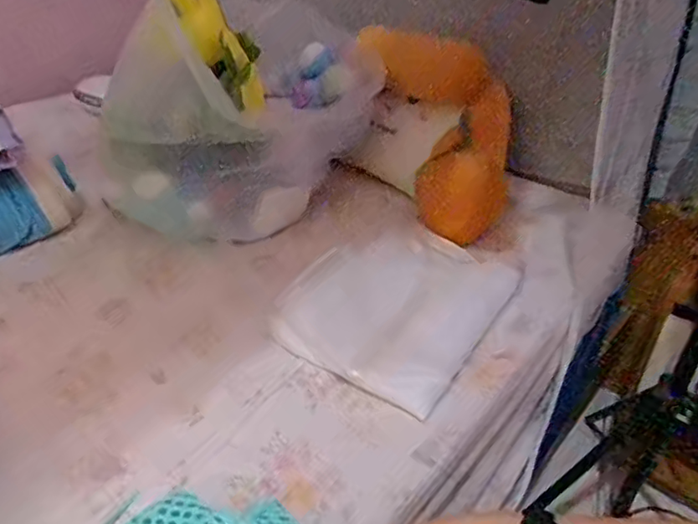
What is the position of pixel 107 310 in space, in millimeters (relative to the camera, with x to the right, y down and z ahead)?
(-346, 69, 808)

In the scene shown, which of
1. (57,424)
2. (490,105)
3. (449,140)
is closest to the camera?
(57,424)

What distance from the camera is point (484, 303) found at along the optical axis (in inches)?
31.69

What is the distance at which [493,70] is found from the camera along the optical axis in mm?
834

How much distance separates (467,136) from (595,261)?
0.367 metres

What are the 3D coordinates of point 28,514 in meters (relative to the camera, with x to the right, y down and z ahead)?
(-0.302, 0.238, 0.532)

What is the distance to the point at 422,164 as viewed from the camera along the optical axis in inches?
42.45

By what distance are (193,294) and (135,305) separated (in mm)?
85

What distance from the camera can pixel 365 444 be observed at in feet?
1.986

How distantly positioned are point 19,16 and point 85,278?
0.985 meters

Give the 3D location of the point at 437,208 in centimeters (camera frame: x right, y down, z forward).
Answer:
(16.6, -10.0, 105.8)

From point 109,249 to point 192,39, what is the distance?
374mm

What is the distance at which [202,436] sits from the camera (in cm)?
62.0

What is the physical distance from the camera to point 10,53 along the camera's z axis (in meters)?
1.491

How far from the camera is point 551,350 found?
81.1 cm

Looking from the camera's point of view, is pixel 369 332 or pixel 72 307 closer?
pixel 369 332

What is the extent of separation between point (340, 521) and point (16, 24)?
1.521 meters

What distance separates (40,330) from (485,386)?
1.967 ft

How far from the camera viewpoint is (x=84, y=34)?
1.481 metres

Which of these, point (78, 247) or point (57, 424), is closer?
point (57, 424)

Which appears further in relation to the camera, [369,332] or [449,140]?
[449,140]

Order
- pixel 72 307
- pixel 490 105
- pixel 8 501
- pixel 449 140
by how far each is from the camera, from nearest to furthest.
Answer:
pixel 8 501 → pixel 72 307 → pixel 490 105 → pixel 449 140

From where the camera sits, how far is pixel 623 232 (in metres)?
1.004
